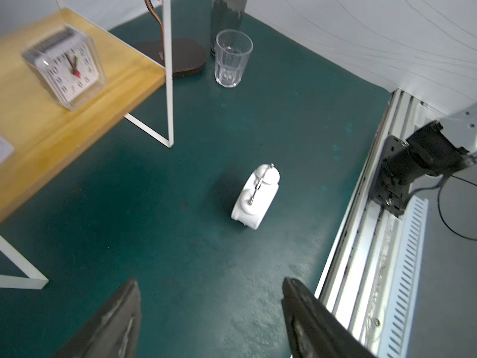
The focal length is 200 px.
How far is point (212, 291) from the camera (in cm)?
31.3
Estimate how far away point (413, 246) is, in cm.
38.8
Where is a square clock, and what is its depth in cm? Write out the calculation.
Pixel: (61, 58)
Opposite edges: (42, 85), (96, 49)
Size in pixels = √((96 - 42)² + (85 - 49)²) = 65 px
Physical size ≈ 6.3 cm
Depth = focal length · physical size / size in pixels = 200 · 6.3 / 65 = 19.4 cm
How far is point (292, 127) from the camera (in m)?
0.481
